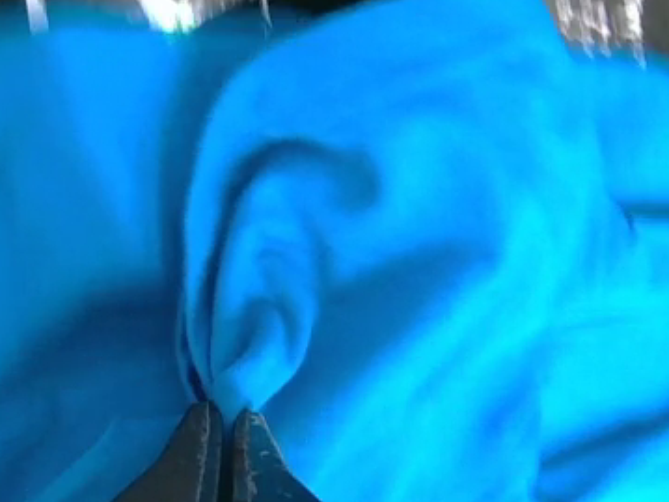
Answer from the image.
What's the z-distance of the surface at x=239, y=314 from the camera?
0.183 meters

What is the distance between the surface at x=584, y=400 and the surface at x=518, y=181, measured point to point?
0.091 meters

When you look at this picture and think about how far things are from the camera, which would you say is nearer, the surface at x=49, y=446 or the surface at x=518, y=181?
The surface at x=49, y=446

Determine whether the surface at x=194, y=148 is positioned at a distance of less than 0.2 meters from the camera.
Yes

